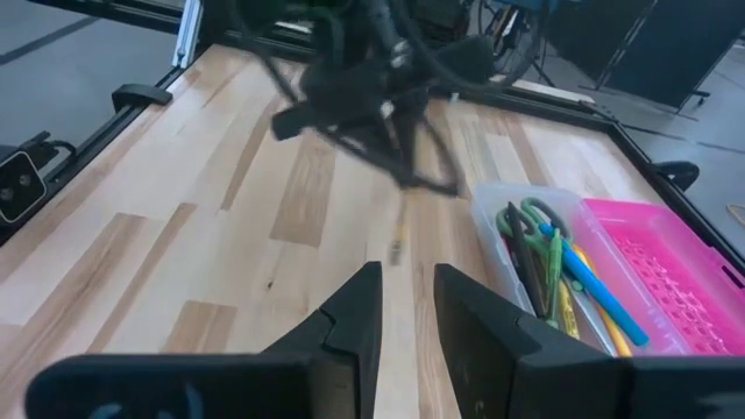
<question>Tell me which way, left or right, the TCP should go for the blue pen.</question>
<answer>Right</answer>
